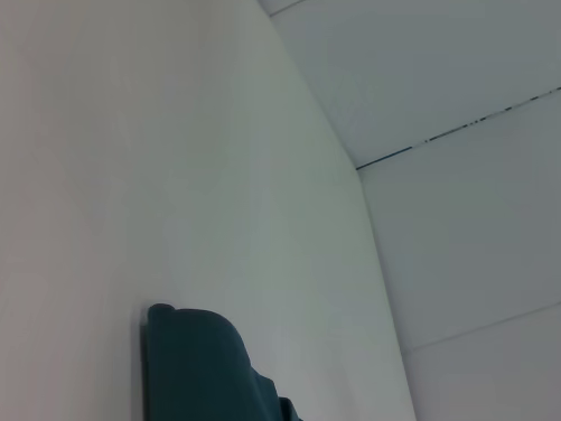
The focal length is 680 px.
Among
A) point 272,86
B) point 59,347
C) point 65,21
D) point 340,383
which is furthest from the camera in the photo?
point 272,86

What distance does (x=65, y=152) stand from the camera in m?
0.357

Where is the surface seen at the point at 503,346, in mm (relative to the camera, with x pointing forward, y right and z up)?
(955, 312, -191)

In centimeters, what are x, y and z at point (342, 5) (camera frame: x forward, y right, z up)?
(98.7, 8.9, 29.8)

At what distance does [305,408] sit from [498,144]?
735 millimetres

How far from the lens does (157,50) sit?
0.534 m

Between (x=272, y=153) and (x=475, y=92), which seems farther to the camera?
(x=475, y=92)

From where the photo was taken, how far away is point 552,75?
1.112 metres

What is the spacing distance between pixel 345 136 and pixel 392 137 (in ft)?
0.282

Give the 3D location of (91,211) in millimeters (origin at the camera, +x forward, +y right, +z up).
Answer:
(360, -99, 0)

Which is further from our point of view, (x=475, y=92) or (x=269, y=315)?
(x=475, y=92)

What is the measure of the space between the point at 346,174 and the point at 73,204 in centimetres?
81.7

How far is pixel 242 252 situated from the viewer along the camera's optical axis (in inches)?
21.43

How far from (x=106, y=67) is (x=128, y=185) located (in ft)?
0.278

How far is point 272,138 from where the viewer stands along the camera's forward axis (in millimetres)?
769

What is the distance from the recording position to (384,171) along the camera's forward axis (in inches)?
48.29

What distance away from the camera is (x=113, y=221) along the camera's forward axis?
0.377 metres

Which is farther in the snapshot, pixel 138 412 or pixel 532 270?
pixel 532 270

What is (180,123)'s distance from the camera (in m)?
0.524

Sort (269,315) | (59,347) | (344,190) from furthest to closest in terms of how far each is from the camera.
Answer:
(344,190) > (269,315) > (59,347)

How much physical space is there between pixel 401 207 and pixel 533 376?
36.7 centimetres

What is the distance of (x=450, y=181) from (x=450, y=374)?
33.8cm

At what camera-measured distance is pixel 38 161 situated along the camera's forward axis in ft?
1.090
